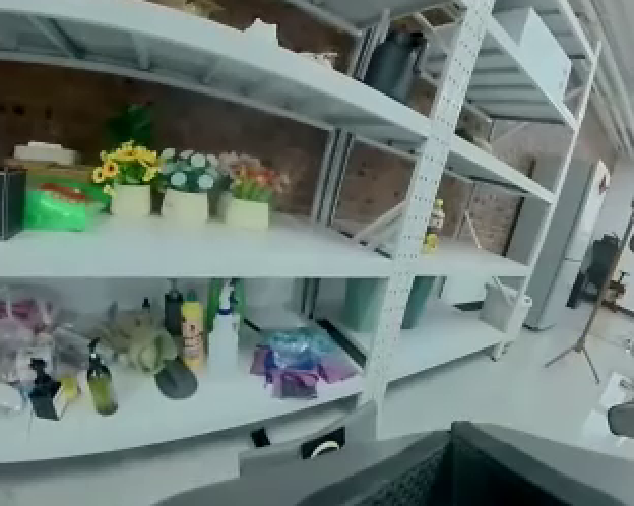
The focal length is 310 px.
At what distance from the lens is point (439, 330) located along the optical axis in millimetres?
1448

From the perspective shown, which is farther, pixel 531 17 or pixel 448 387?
pixel 448 387

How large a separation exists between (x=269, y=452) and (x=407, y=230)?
0.673 metres

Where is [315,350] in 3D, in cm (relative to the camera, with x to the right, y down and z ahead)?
(-1.4, 31.4, 100.9)

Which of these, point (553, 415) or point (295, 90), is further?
point (553, 415)

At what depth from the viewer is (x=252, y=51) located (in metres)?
0.578

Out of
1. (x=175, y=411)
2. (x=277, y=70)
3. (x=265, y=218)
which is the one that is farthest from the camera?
(x=265, y=218)

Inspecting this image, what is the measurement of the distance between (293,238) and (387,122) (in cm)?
46.0

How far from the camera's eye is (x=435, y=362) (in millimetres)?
1205

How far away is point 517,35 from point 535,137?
5.105ft

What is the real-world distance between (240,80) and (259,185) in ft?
1.078

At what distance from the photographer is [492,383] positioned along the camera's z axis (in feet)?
4.344

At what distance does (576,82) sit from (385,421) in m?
3.519

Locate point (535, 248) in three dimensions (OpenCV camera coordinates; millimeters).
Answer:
(1136, -44, 1353)

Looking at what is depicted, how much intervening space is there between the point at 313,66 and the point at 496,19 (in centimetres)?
102.3

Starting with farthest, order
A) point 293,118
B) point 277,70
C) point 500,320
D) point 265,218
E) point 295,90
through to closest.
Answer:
point 500,320 → point 293,118 → point 265,218 → point 295,90 → point 277,70

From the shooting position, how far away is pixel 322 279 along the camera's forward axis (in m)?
1.536

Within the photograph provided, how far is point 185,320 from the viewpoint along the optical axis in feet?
3.012

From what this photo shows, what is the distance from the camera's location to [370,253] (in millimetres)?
954

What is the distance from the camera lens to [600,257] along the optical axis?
3.385 metres

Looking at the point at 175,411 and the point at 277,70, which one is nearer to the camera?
the point at 277,70

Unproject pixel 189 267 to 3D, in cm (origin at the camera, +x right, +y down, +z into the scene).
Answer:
(-26.0, 2.6, 66.9)

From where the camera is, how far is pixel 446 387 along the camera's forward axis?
1.284 metres
